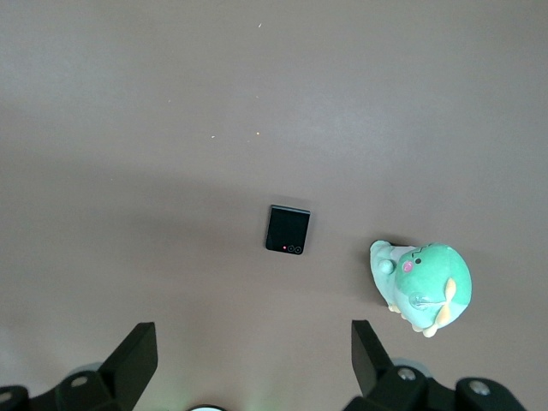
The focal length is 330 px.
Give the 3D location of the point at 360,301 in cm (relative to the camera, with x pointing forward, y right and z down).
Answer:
(63.5, 16.1, 18.2)

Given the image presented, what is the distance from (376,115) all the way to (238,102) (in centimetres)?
24.4

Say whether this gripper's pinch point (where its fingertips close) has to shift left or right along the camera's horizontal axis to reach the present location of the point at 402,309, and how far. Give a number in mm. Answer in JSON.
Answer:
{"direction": "right", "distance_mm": 197}

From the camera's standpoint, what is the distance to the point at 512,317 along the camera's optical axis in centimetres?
63.0

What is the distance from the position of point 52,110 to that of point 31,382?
1.839 feet

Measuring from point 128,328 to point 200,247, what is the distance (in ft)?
0.753

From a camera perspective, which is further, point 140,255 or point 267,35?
point 140,255

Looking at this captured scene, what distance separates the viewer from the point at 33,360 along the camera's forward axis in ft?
2.232

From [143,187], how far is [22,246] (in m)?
0.273

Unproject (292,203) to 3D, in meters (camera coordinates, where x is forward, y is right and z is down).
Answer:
(0.610, 0.030, -0.006)

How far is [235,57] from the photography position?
0.573 m

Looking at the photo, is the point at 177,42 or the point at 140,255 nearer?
the point at 177,42

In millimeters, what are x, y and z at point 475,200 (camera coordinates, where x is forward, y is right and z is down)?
(597, 362, -11)

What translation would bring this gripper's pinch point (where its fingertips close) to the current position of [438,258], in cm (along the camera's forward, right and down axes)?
(29.3, 23.6, 1.1)

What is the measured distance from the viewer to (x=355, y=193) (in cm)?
60.3

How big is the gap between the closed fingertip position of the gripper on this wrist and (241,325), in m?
0.521

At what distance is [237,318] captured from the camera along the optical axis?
2.130ft

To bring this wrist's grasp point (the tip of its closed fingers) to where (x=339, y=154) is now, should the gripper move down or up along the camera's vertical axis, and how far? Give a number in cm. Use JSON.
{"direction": "up", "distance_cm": 15.3}

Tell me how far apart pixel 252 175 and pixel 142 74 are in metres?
0.262

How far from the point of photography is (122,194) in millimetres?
617

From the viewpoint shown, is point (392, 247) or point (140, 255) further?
point (140, 255)

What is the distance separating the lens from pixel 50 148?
60.8cm

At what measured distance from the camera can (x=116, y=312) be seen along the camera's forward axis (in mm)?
656

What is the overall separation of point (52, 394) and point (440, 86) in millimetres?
643

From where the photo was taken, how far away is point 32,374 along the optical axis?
2.251 feet
